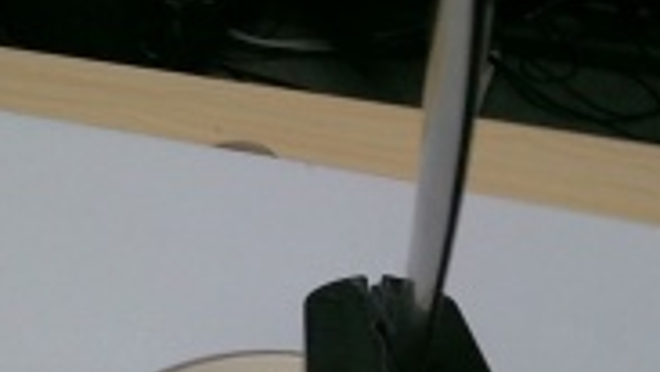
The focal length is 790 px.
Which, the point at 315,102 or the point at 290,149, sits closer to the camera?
the point at 290,149

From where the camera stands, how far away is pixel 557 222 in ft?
1.213

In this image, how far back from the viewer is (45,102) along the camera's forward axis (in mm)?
500

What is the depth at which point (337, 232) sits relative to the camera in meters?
0.366

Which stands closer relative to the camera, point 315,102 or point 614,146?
point 614,146

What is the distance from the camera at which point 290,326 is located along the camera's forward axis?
319 millimetres

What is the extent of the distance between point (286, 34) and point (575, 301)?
1522 millimetres

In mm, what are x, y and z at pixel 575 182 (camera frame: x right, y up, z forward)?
(130, 1, 428)

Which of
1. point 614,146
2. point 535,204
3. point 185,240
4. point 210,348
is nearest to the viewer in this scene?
point 210,348

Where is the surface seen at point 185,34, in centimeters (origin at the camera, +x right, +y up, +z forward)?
(-30.3, 31.2, 167.3)

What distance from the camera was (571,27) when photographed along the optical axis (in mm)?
1909

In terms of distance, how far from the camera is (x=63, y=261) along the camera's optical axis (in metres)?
0.354

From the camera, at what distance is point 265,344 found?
0.311 meters

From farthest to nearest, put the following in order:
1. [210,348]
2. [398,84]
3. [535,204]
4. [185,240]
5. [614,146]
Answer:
[398,84], [614,146], [535,204], [185,240], [210,348]

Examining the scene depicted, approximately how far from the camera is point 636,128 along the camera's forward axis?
160.2 centimetres

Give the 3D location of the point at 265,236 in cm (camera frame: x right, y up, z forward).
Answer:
(-3.0, -2.4, 36.5)

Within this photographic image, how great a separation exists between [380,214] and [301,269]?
0.171 ft

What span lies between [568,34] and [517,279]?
5.459 feet

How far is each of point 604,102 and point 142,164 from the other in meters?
1.437

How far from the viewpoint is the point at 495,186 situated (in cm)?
42.5

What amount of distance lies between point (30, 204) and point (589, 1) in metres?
1.782

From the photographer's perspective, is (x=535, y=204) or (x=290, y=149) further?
(x=290, y=149)

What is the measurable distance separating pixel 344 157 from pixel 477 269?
0.421 ft
